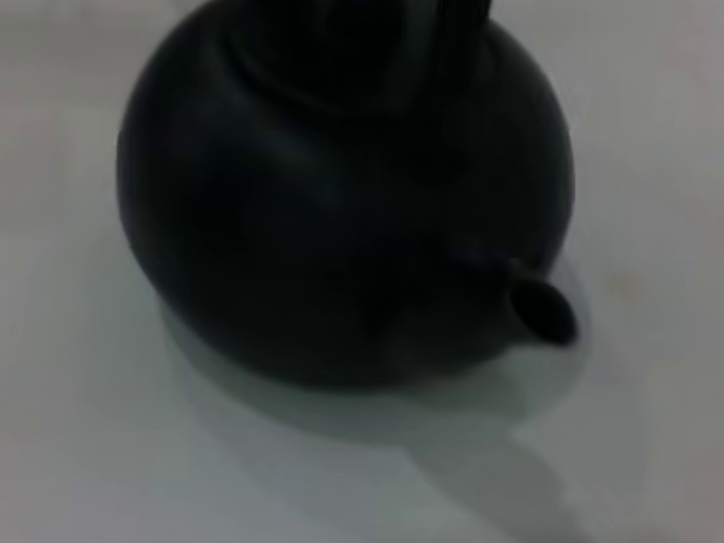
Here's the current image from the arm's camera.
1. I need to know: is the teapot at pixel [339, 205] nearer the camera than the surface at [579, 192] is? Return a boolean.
True
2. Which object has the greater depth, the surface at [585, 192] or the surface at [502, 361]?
That would be the surface at [585, 192].
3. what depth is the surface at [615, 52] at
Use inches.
Estimated at 19.0 inches.
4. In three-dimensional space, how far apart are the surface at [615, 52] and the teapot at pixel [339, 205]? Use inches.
My estimate is 10.3 inches.
